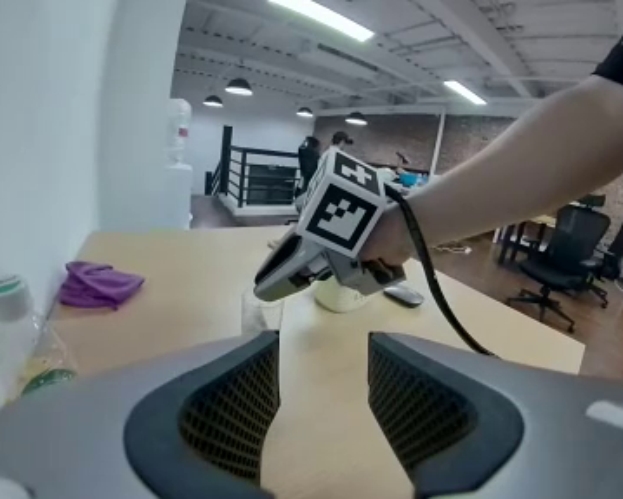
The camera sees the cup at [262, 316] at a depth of 0.3m.
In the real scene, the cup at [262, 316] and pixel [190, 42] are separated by 5.2m, point to point.
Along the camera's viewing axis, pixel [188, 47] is 3.6m out.
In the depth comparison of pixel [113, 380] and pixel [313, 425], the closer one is pixel [113, 380].
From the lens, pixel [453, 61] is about 3.2m away.
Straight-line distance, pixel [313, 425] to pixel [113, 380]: 0.3m.
